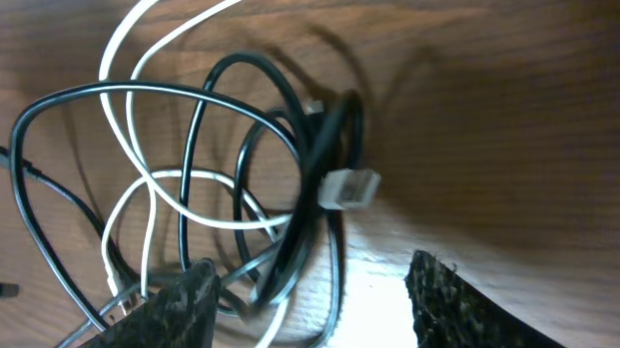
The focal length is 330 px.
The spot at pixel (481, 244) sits 4.7 in from the camera.
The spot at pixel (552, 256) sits 4.3 in from the camera.
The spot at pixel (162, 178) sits 7.3 in from the camera.
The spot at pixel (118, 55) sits 7.8 in from the camera.
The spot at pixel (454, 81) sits 4.7 in from the camera.
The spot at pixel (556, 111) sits 4.3 in from the camera.
